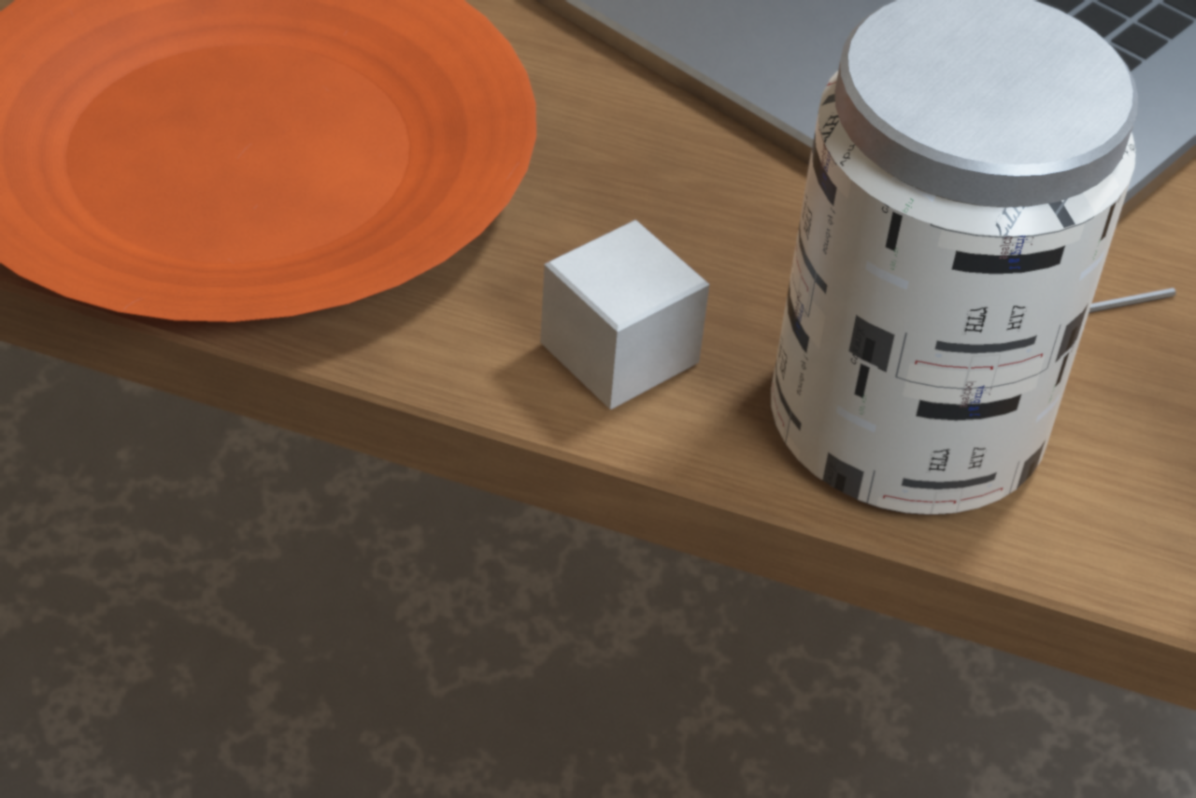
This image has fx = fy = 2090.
Which would the camera see as farther away: point <1068, 154> or the block seen at <623, 313>?
(A) point <1068, 154>
(B) the block seen at <623, 313>
(B) the block seen at <623, 313>
Which would the camera see as farther away: the plate seen at <251, 149> or the jar seen at <949, 248>?
(A) the jar
(B) the plate
(B) the plate
Which would the camera see as farther away: point <26, 356> or point <1018, 489>?
(A) point <26, 356>
(B) point <1018, 489>
(A) point <26, 356>
Which would the camera see as farther away: point <986, 534> or point <363, 146>?
(A) point <363, 146>
(B) point <986, 534>
(A) point <363, 146>
Which would the camera see as farther away: point <383, 766> or point <68, 107>?
(A) point <383, 766>
(B) point <68, 107>
(A) point <383, 766>
How much distance lies between the jar seen at <949, 248> and the block seen at <623, 313>, point to point?
(A) 6.5 cm
(B) 12.3 cm
(B) 12.3 cm
